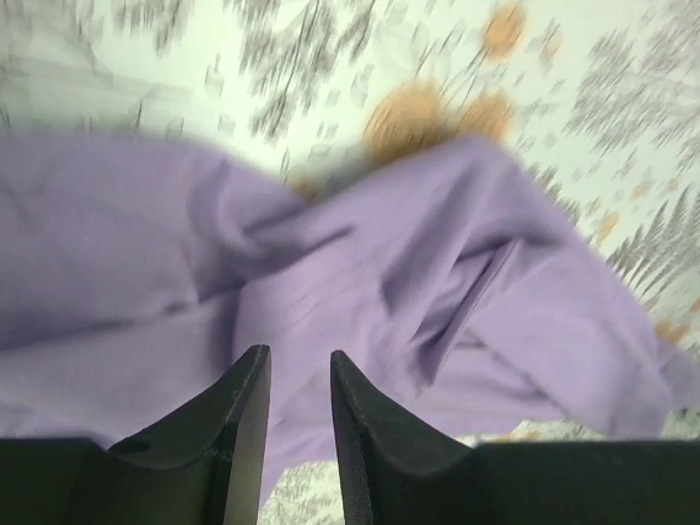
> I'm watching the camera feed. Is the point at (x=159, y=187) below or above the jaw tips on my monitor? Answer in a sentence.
The point at (x=159, y=187) appears above the jaw tips in the camera image.
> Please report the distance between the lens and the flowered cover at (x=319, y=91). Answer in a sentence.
The flowered cover has a depth from the camera of 18 centimeters.
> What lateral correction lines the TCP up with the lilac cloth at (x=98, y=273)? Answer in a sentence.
The sideways correction needed to align the end effector with the lilac cloth is 7 centimeters to the left.
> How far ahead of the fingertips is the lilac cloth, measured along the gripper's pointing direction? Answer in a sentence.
Only counting the approach direction, the lilac cloth is forward of the fingertip plane by 3 centimeters.
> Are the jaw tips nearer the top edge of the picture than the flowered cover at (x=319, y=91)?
No.
